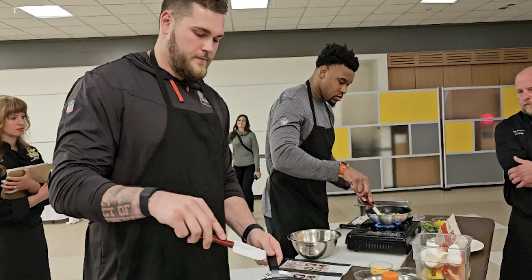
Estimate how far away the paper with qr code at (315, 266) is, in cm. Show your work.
Edges: (281, 264), (349, 269)
Real size ≈ 27.8 cm
Size in the image = √((349 − 281)² + (269 − 264)²) = 68 px
Focal length ≈ 400 px
Depth = focal length × real size ÷ size in the image = 400 × 27.8 ÷ 68 = 163.5 cm
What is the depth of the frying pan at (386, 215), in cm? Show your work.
Edges: (365, 211), (410, 211)
Real size ≈ 21.9 cm
Size in the image = 410 − 365 = 45 px
Depth = focal length × real size ÷ size in the image = 400 × 21.9 ÷ 45 = 194.7 cm
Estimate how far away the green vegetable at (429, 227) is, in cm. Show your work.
Edges: (420, 227), (438, 227)
Real size ≈ 9.8 cm
Size in the image = 438 − 420 = 18 px
Depth = focal length × real size ÷ size in the image = 400 × 9.8 ÷ 18 = 217.8 cm
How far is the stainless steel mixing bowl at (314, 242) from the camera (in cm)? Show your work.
Edges: (288, 236), (341, 236)
Real size ≈ 23.6 cm
Size in the image = 341 − 288 = 53 px
Depth = focal length × real size ÷ size in the image = 400 × 23.6 ÷ 53 = 178.1 cm
